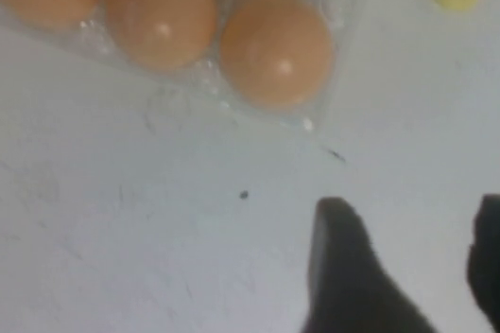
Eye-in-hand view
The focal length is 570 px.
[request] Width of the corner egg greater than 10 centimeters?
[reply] no
